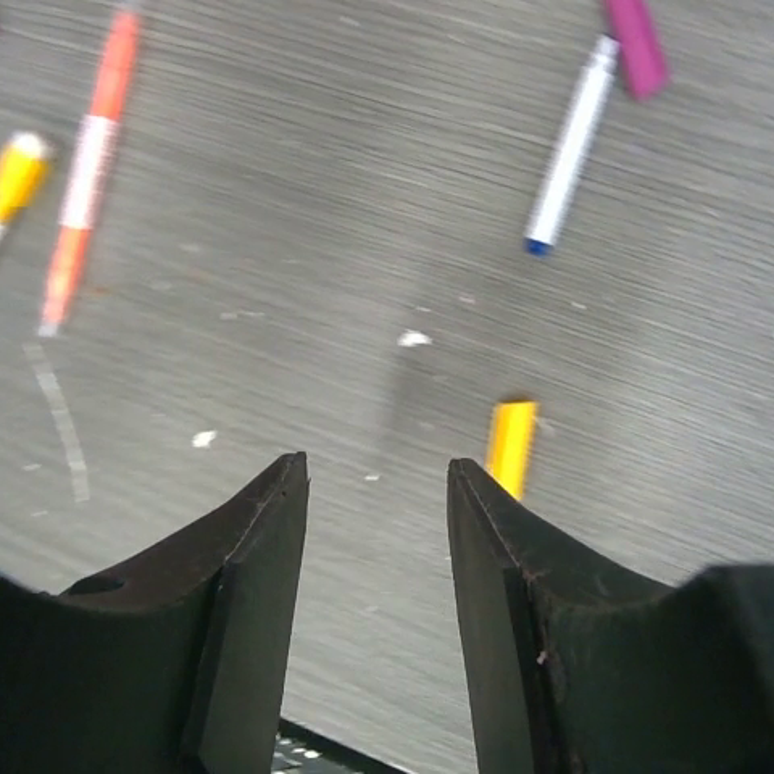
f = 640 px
The remaining forward travel before the fingers are even with the magenta cap at (645, 68) is 15.8 cm.
Depth-wise, along the approach, the yellow cap at (23, 165) lies in front of the fingers by 17.1 cm.
To be in line with the yellow cap at (23, 165), the fingertips should slide 15.6 cm left.
Measured against the claw, the magenta cap at (645, 68) lies right.
